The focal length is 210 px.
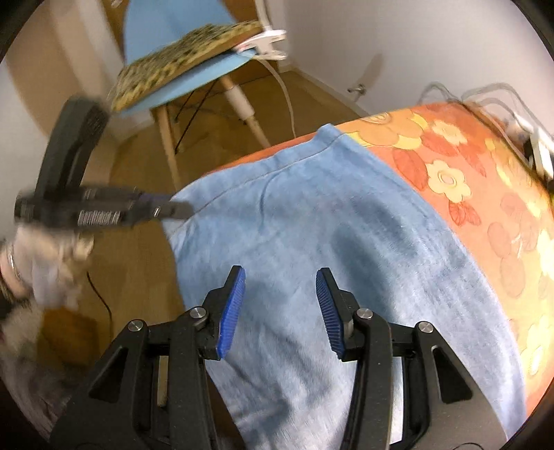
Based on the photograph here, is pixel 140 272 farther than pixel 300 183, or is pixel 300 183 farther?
pixel 140 272

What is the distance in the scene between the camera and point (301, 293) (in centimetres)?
14.1

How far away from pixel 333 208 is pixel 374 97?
2.589 feet

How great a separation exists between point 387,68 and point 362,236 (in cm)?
72.7

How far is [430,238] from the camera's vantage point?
0.15m

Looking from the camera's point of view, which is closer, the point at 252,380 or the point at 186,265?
the point at 252,380

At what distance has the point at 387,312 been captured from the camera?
12.3cm

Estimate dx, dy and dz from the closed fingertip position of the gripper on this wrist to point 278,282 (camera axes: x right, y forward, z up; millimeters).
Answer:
(-1, 20, -8)

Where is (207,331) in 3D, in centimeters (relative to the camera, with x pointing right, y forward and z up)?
(-2.6, 6.8, -4.1)

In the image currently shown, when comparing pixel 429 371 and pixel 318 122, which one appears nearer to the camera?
pixel 429 371

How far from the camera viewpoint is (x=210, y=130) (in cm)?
96.4

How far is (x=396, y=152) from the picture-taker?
22.7cm

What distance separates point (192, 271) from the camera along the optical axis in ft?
0.55

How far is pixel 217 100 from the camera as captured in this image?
113.7 centimetres

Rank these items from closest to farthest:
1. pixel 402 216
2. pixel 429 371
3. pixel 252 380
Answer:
pixel 429 371, pixel 252 380, pixel 402 216

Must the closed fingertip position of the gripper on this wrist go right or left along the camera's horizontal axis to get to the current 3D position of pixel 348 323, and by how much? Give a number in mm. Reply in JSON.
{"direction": "right", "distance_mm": 25}

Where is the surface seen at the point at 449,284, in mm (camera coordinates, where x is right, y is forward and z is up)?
(137, 126, -51)

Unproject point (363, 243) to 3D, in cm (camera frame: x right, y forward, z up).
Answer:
(6.4, 15.4, -1.8)

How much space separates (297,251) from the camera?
160 millimetres

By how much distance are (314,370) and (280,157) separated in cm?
20.4

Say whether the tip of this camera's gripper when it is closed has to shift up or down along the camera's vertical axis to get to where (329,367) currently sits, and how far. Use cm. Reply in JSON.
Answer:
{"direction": "down", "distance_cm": 5.5}

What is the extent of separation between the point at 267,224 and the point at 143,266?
67.6 cm

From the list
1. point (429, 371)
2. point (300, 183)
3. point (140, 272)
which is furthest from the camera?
point (140, 272)

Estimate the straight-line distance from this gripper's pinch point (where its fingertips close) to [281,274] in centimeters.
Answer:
2.3

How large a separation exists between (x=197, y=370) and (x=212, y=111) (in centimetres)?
126.9

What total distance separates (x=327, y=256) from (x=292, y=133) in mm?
787

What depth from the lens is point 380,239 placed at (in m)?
0.15
